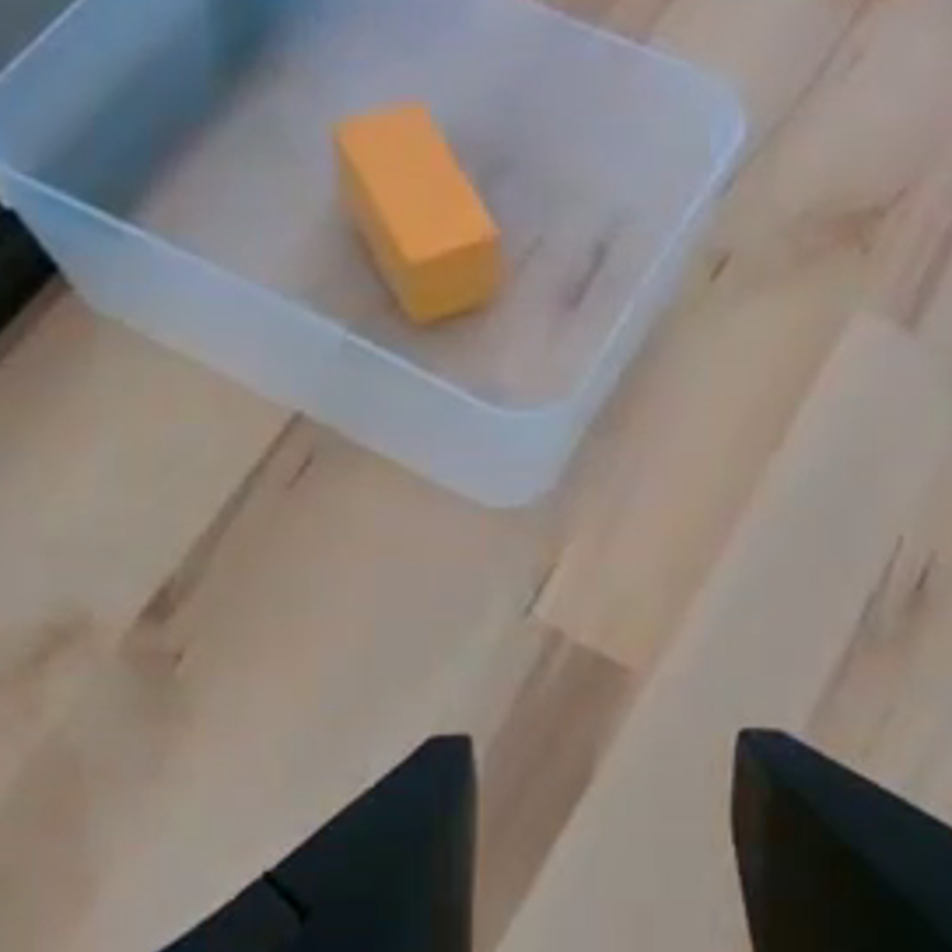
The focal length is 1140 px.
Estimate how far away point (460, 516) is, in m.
0.334
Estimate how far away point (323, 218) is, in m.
0.375
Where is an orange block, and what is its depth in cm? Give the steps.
Location: (428, 229)
Endpoints: (366, 113), (469, 308)
Size in pixels = √((469 − 366)² + (308 − 113)²) = 221 px
True size ≈ 6.9 cm
Distance from the camera = focal length × true size / size in pixels = 1140 × 6.9 / 221 = 35.6 cm
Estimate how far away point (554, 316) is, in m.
0.362
